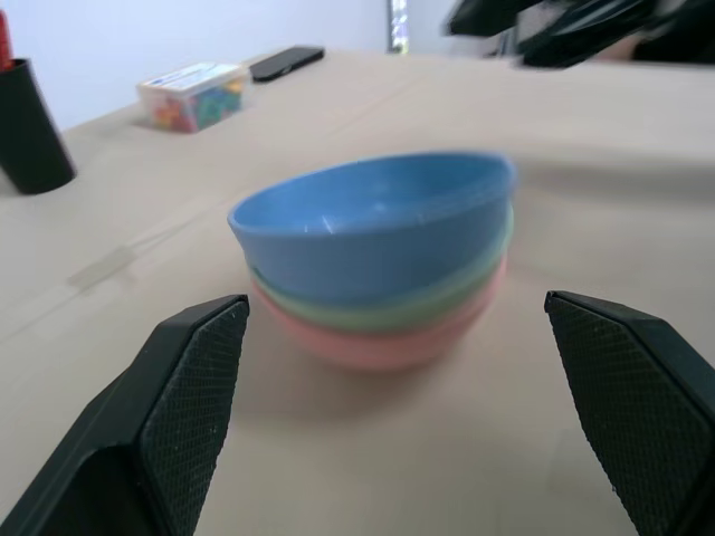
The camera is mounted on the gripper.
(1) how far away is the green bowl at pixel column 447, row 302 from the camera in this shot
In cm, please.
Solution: The green bowl at pixel column 447, row 302 sits 19.1 centimeters from the camera.
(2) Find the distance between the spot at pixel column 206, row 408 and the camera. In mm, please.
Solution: Looking through the camera, the spot at pixel column 206, row 408 is about 75 millimeters away.
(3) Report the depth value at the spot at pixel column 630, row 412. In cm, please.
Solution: The spot at pixel column 630, row 412 lies at roughly 7.2 centimeters from the camera.
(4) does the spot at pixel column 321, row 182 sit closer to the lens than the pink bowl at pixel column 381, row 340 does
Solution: nope
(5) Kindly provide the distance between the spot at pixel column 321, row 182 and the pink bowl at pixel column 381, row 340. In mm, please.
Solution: A straight line from the spot at pixel column 321, row 182 to the pink bowl at pixel column 381, row 340 would be 123 millimeters long.
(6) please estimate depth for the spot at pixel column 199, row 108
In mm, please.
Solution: The z-distance from the camera to the spot at pixel column 199, row 108 is 578 millimeters.
